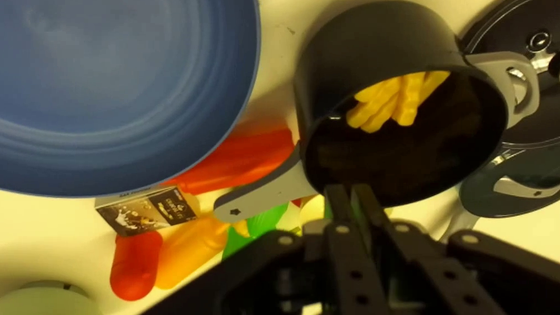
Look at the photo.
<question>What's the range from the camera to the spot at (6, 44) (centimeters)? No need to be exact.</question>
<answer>25</answer>
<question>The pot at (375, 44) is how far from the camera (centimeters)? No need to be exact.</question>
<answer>21</answer>
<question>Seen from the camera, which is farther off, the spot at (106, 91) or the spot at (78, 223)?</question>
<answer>spot at (78, 223)</answer>
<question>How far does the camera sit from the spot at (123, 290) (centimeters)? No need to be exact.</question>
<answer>35</answer>
